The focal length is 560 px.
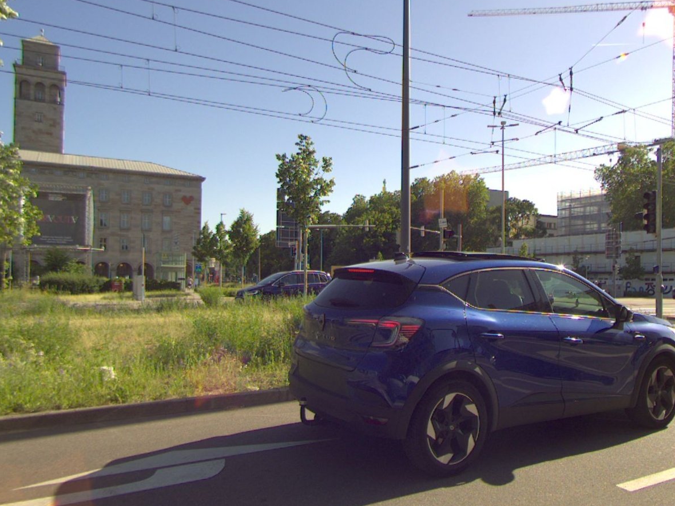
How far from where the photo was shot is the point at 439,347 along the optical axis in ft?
13.1

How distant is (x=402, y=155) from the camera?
79.0 ft

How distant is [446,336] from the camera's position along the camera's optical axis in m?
4.07

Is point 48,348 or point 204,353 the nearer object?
point 48,348

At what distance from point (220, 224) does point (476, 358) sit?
4808 centimetres

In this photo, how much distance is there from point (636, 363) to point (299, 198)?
16.9m

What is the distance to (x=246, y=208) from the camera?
4406 centimetres

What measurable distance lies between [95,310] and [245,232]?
28.0 meters

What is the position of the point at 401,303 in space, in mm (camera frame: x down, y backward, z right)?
(357, -4074, 471)

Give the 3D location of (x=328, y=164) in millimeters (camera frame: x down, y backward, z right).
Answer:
(-3080, -20650, -322)

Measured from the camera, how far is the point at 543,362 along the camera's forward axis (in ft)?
14.9

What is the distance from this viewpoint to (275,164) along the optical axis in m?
21.3

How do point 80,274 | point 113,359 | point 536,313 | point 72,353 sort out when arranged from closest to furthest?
point 536,313 < point 113,359 < point 72,353 < point 80,274

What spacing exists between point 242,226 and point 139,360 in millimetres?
36429

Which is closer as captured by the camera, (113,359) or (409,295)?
(409,295)

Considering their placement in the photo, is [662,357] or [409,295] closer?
[409,295]

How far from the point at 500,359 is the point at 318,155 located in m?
16.9

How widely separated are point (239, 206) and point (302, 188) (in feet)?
80.5

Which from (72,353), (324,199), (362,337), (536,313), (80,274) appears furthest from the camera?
(80,274)

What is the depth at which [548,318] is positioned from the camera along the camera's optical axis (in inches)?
183

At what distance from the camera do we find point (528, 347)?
4479 mm

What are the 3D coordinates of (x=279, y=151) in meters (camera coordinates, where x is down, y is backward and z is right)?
(-3.56, -20.77, -2.11)

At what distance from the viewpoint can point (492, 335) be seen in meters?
4.26
